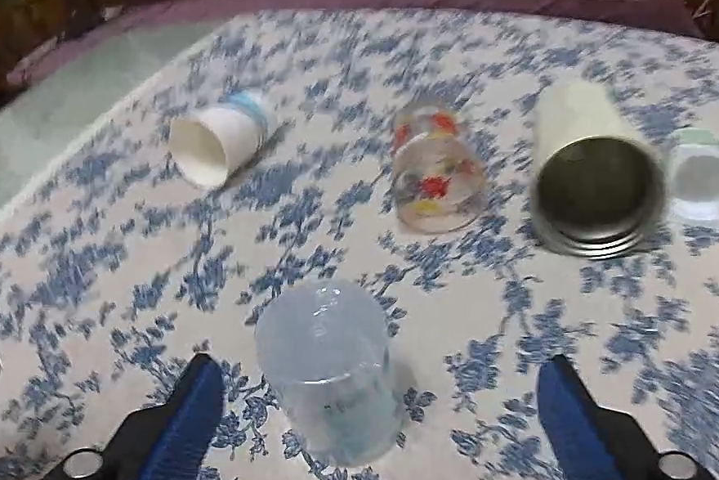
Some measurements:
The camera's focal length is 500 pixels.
Suppose one were moved onto the camera's line of sight to the other, both keeping their distances. Which of the translucent plastic cup @ (322, 338) or the white paper cup @ (221, 138) would be blocked?

the white paper cup

If the photo is revealed on screen with a downward wipe, which of the translucent plastic cup @ (322, 338) or the white paper cup @ (221, 138) shows up first?

the white paper cup

Of the statements the translucent plastic cup @ (322, 338) is nearer or the white paper cup @ (221, 138) is nearer, regarding closeness to the lens, which one is an error?

the white paper cup is nearer

